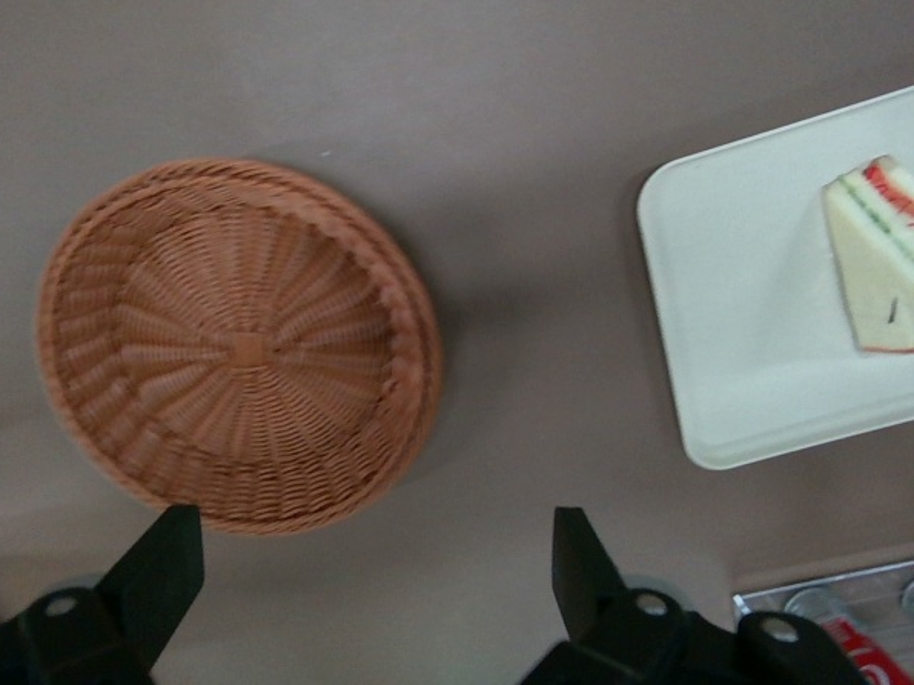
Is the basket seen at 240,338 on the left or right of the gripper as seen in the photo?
Left, judging by the image.

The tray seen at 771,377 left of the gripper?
No.

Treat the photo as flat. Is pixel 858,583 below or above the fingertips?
In the photo, pixel 858,583 is below the fingertips.

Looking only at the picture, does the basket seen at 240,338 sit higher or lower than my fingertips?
The basket seen at 240,338 is higher in the picture.

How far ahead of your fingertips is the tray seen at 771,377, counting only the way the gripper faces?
Around 32 centimetres to go.

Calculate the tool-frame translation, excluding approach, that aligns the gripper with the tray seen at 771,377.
Go 30 centimetres to the right and 4 centimetres down.

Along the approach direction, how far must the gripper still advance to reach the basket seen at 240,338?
30 centimetres more.

